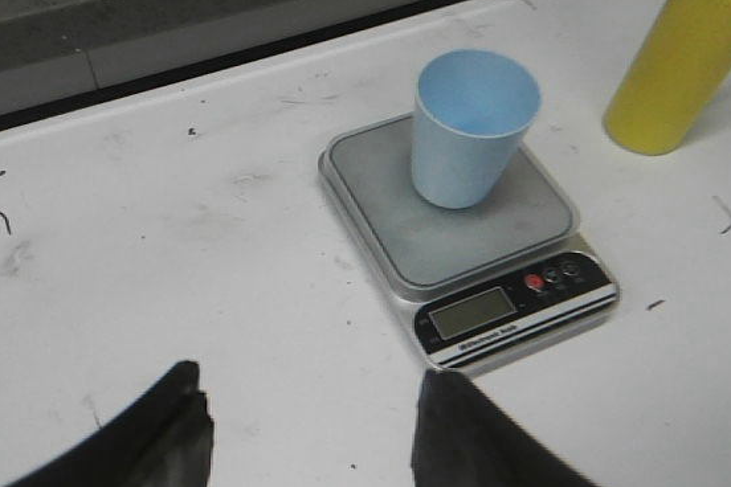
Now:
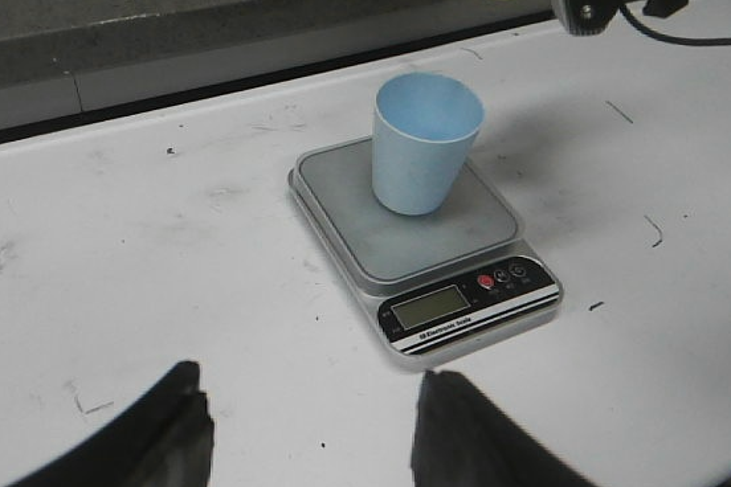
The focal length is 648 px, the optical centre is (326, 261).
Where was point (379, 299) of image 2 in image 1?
[416, 305]
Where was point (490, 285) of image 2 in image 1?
[539, 286]
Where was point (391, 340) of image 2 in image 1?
[428, 352]
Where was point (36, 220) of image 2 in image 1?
[52, 214]
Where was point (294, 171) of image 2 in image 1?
[325, 156]
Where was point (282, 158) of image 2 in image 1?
[313, 136]
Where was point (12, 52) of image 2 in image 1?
[17, 31]
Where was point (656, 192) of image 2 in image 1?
[730, 168]
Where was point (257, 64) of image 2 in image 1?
[284, 27]
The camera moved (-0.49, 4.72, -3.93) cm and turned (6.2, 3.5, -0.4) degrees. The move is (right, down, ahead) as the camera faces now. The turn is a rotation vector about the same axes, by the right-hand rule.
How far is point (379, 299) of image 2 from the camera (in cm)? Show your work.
In image 1: (416, 305)
Lens distortion: small
With the camera's turn undone = (416, 305) rotated by (-6.2, -3.5, 0.4) degrees = (376, 376)
Disparity in y = 376 - 299 = 77 px
Pixels from centre = 376 - 261 = 115 px
Depth = (focal length * move down - pixels from centre * move ahead) / disparity = (648 * 4.72 - 115 * (-3.93)) / 77 = (3058.56 - (-451.95)) / 77 = 3510.51 / 77 = 45.6 cm
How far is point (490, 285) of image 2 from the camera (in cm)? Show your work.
In image 1: (539, 286)
Lens distortion: small
With the camera's turn undone = (539, 286) rotated by (-6.2, -3.5, 0.4) degrees = (497, 357)
Disparity in y = 357 - 285 = 72 px
Pixels from centre = 357 - 261 = 96 px
Depth = (focal length * move down - pixels from centre * move ahead) / disparity = (648 * 4.72 - 96 * (-3.93)) / 72 = (3058.56 - (-377.28)) / 72 = 3435.84 / 72 = 47.7 cm
